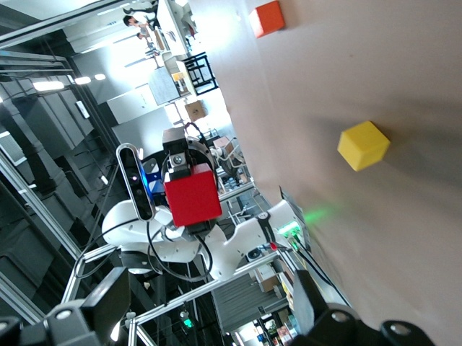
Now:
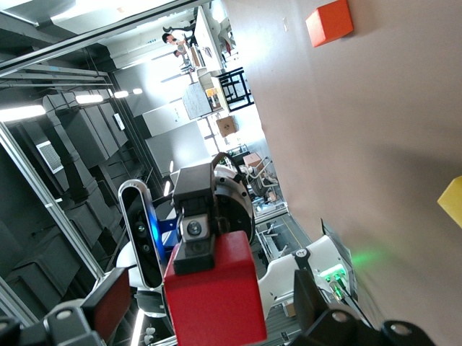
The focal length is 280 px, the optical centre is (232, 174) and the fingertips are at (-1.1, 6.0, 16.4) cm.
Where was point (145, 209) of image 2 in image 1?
[137, 163]
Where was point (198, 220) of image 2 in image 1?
[180, 155]
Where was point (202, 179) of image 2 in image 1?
[179, 134]
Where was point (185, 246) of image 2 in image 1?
[174, 168]
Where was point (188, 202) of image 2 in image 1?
[172, 146]
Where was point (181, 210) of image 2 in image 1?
[168, 152]
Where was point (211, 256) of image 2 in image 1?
[189, 171]
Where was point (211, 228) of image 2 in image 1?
[187, 160]
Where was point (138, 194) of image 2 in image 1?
[131, 153]
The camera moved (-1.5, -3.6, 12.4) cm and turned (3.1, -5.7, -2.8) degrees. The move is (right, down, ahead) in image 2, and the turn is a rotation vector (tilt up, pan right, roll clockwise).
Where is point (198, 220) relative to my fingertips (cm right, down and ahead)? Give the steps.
Match in image 1: (180, 155)
Lens distortion: small
With the camera's turn undone = (180, 155) rotated by (-3.1, 5.7, 2.8) degrees = (209, 169)
Disparity in y = 169 - 220 = -51 px
Pixels from centre = 169 - 174 = -5 px
Depth = (focal length · move down - pixels from centre · move ahead) / disparity = (280 · (-3.6) - (-5) · 12.4) / (-51) = (-1008 - (-62)) / (-51) = -946 / (-51) = 18.5 cm
Right of the camera = (x - centre x) · depth / focal length = (198 - 232) · 18.5 / 280 = -2.2 cm
Down from the camera = (y - centre y) · depth / focal length = (220 - 174) · 18.5 / 280 = 3.0 cm
From the fingertips = (right, down, depth) - fingertips = (-2.2, 3.0, 18.5) - (-1.1, 6.0, 16.4) = (-1.1, -3.0, 2.1) cm
Between the fingers? no
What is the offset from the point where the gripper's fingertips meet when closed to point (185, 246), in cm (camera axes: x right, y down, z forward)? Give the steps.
Match in image 1: (174, 168)
Lens distortion: small
With the camera's turn undone = (174, 168) rotated by (-3.1, 5.7, 2.8) degrees = (203, 181)
Disparity in y = 181 - 246 = -65 px
Pixels from centre = 181 - 174 = 7 px
Depth = (focal length · move down - pixels from centre · move ahead) / disparity = (280 · (-3.6) - 7 · 12.4) / (-65) = (-1008 - 86.8) / (-65) = -1094.8 / (-65) = 16.8 cm
Right of the camera = (x - centre x) · depth / focal length = (185 - 232) · 16.8 / 280 = -2.8 cm
Down from the camera = (y - centre y) · depth / focal length = (246 - 174) · 16.8 / 280 = 4.3 cm
From the fingertips = (right, down, depth) - fingertips = (-2.8, 4.3, 16.8) - (-1.1, 6.0, 16.4) = (-1.7, -1.7, 0.4) cm
Between the fingers? maybe
